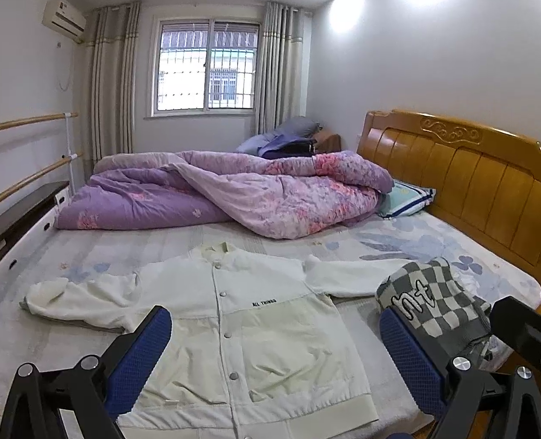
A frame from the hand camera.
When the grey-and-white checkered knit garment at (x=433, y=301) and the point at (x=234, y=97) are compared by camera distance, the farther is the point at (x=234, y=97).
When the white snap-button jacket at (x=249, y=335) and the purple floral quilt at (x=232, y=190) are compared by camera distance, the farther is the purple floral quilt.
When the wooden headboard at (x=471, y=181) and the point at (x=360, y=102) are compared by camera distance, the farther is the point at (x=360, y=102).
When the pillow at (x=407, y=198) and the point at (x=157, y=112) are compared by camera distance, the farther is the point at (x=157, y=112).
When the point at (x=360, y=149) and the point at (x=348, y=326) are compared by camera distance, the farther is the point at (x=360, y=149).
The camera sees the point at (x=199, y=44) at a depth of 2.59 meters.
